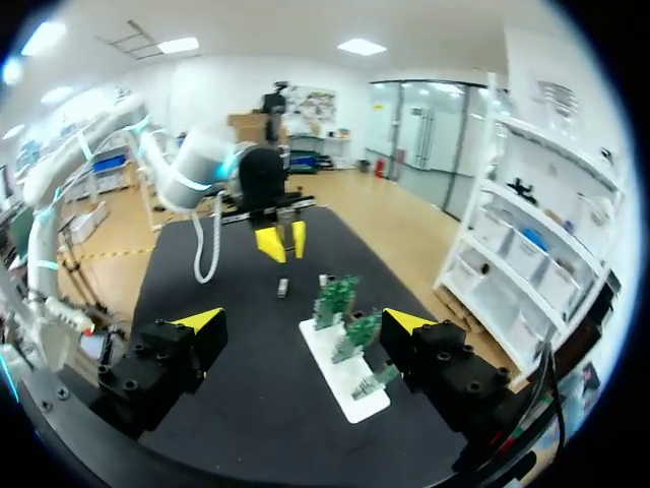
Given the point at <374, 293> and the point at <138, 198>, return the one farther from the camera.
the point at <138, 198>
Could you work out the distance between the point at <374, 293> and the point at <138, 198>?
3.61 m
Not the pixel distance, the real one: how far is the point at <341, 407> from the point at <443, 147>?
3.82 m
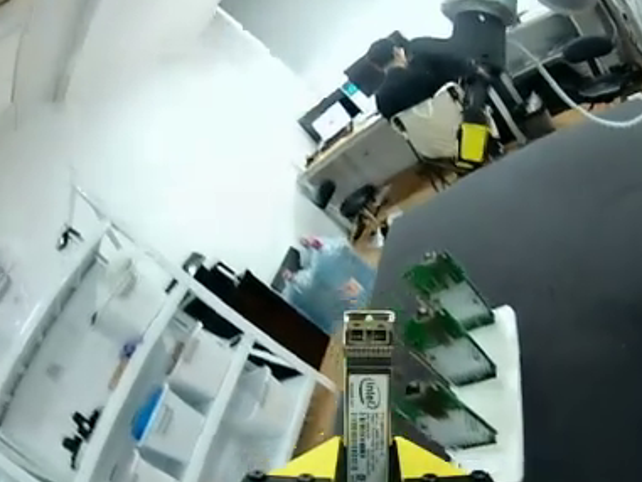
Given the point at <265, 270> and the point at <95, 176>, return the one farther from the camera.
the point at <265, 270>
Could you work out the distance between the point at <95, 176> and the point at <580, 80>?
3.33 m
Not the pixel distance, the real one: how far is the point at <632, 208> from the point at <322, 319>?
2.03 m
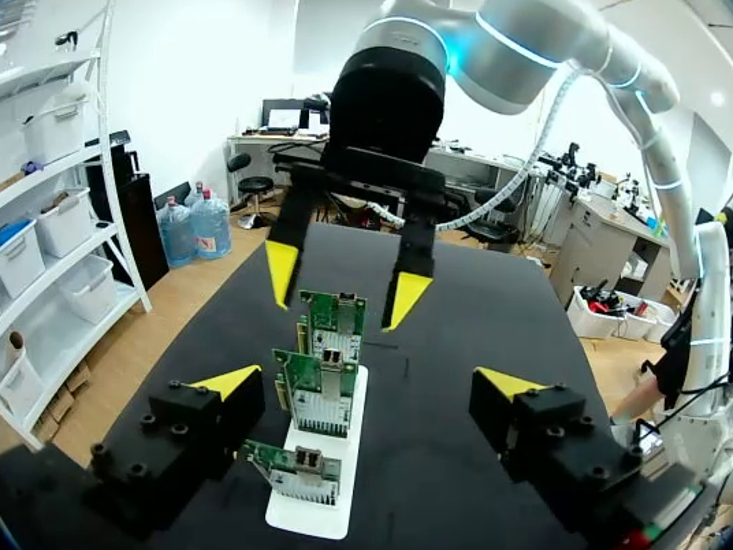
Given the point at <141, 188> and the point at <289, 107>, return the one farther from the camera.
the point at <289, 107>
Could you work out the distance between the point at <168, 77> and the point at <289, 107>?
1.49 m
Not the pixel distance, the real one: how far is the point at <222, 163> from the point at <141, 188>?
1.25 m
